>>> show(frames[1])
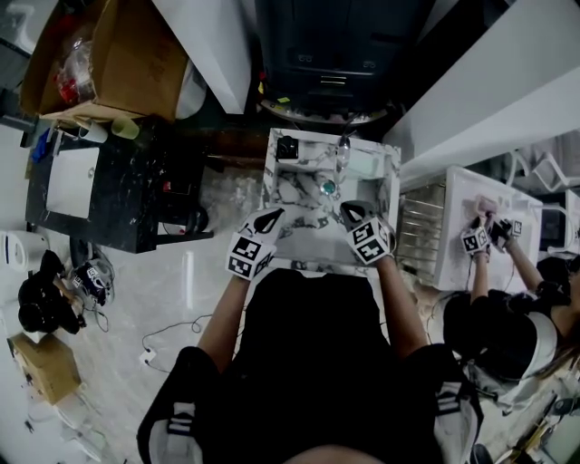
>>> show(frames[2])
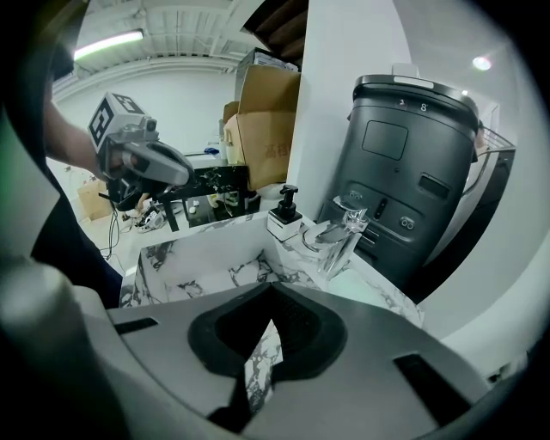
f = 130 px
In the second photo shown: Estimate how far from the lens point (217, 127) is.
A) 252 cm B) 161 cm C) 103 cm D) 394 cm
A
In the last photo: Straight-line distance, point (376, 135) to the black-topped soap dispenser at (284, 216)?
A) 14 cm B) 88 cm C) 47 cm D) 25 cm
C
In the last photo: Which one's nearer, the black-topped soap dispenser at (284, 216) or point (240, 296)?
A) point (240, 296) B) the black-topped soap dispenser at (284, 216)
A
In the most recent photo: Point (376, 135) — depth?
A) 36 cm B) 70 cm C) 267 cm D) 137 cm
A
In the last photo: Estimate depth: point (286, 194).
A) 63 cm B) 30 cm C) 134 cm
B
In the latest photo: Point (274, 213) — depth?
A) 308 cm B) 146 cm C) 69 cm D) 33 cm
D
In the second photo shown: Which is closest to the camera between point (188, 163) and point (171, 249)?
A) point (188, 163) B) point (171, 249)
A
